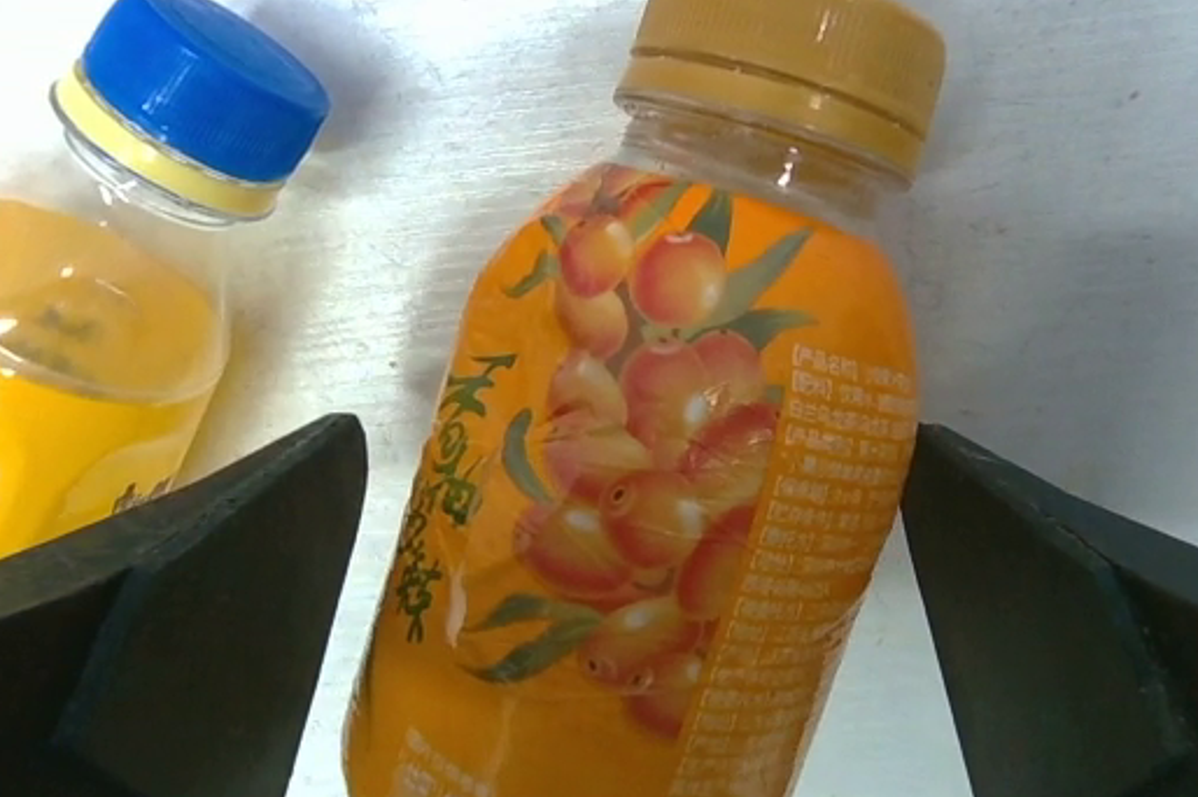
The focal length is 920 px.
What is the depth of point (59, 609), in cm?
7.3
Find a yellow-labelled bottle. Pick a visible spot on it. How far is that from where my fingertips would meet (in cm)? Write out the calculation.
Where the fingertips would meet: at (632, 441), depth ≈ 14.9 cm
Yellow-labelled bottle: at (651, 509), depth ≈ 10.2 cm
Forward = object depth − fingertip depth = 10.2 − 14.9 = -4.7 cm
Right of the fingertips ≈ 0.3 cm
Down from the fingertips ≈ 0.2 cm
Straight-line distance = √(forward² + right² + down²) = √((-4.7)² + 0.3² + 0.2²) = 4.7 cm
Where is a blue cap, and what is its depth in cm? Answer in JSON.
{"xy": [175, 61], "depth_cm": 11.2}
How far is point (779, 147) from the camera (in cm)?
11.1
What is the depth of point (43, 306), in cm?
12.3
